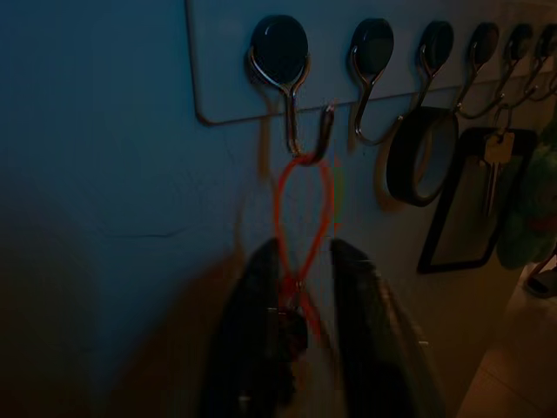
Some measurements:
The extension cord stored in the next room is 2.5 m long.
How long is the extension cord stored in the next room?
The extension cord is 2.5 m long.
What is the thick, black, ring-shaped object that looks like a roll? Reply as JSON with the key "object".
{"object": "roll of tape"}
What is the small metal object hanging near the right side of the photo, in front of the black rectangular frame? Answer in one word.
Key
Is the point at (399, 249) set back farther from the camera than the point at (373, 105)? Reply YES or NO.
YES
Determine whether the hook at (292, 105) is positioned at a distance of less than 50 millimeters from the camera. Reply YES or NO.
NO
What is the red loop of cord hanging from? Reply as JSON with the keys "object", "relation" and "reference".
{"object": "red cord loop", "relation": "hanging on", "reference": "leftmost hook"}
